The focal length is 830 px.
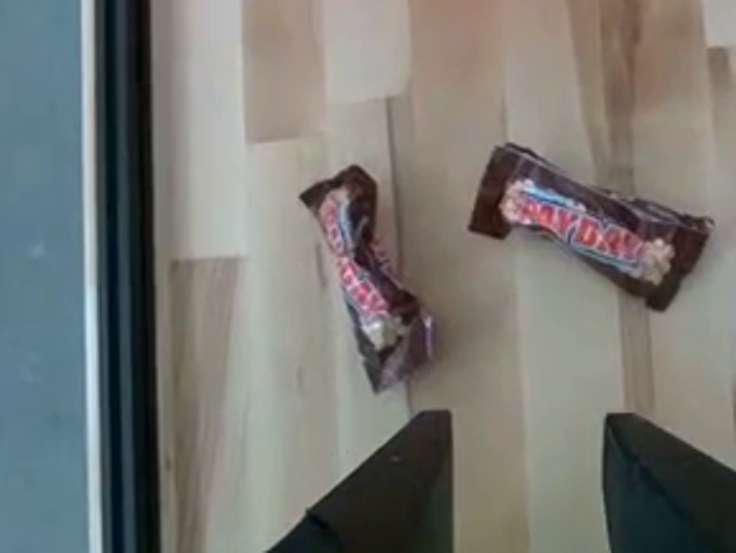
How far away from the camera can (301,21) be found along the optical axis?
411mm

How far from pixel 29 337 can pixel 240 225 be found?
121.8cm

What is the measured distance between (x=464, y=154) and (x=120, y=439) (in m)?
0.213

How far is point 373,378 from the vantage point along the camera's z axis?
0.368 meters

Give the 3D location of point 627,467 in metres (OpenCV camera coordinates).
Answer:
(0.029, 0.021, 0.088)

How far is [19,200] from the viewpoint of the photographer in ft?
5.049

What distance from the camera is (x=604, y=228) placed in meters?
0.323

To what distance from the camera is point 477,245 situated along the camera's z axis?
14.51 inches

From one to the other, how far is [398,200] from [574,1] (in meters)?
0.118

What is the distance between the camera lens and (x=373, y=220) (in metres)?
0.378

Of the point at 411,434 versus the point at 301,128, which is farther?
the point at 301,128

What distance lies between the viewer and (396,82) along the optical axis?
1.280ft

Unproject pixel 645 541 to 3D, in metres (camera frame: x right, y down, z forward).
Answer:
(0.029, 0.028, 0.083)

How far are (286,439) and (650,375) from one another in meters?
0.171

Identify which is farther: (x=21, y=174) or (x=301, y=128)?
(x=21, y=174)

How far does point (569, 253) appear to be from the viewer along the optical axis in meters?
0.353

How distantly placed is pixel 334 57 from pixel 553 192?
0.135 m

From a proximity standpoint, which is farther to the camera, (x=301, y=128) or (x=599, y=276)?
(x=301, y=128)

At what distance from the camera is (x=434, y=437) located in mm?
96

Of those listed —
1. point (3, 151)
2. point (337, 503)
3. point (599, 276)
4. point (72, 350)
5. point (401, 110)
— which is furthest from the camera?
point (3, 151)

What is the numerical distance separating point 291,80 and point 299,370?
0.141 meters

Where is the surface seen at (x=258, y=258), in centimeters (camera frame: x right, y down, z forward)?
(-5.2, -0.8, 40.8)

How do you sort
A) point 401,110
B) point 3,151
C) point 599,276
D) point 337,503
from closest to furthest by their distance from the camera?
point 337,503, point 599,276, point 401,110, point 3,151
